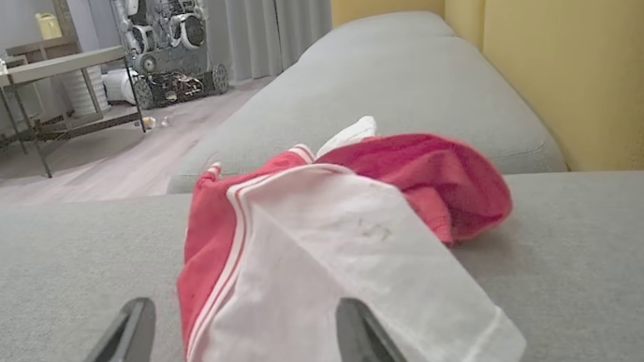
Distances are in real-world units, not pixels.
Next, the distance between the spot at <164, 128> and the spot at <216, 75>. ~36.4 inches.
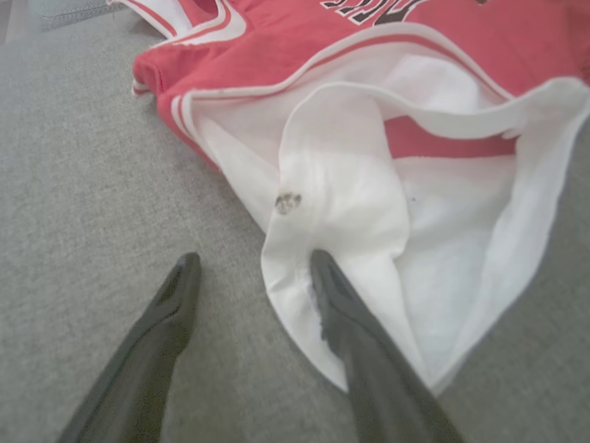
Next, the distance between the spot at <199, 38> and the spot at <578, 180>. ~6.9 inches.
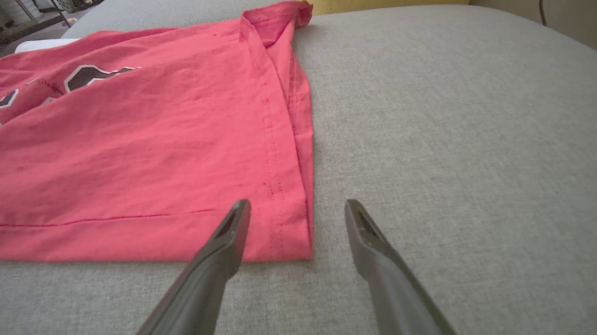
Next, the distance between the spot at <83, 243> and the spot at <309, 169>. ~4.8 inches.
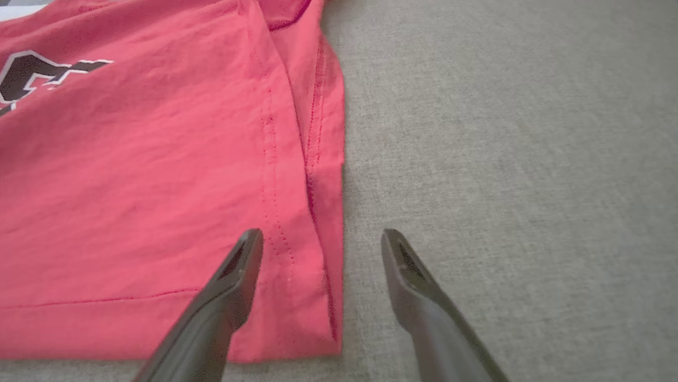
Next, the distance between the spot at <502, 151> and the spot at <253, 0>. ~6.7 inches.
